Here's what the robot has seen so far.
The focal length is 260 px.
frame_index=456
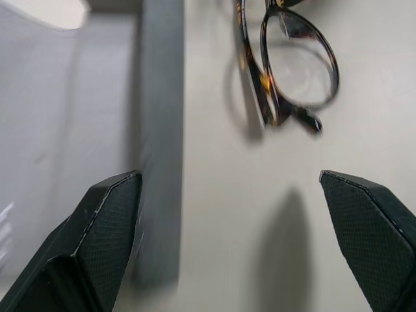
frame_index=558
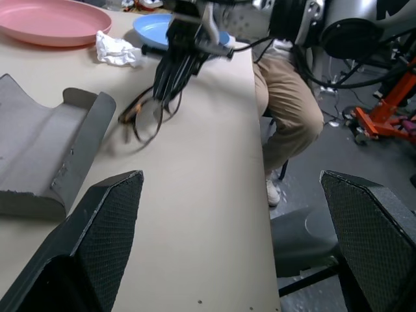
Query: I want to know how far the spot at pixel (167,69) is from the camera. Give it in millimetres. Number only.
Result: 277
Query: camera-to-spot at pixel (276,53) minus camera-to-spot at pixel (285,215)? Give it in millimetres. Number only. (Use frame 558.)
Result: 459
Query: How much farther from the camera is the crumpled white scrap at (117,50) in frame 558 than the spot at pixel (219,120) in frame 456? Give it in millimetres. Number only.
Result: 288
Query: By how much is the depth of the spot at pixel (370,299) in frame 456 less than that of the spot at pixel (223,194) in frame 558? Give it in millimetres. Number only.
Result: 181
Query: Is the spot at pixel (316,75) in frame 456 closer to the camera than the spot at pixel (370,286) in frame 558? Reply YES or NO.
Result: NO
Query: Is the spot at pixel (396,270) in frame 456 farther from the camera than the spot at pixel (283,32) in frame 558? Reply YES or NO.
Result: NO
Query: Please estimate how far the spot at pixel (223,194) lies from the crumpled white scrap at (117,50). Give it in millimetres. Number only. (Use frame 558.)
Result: 313
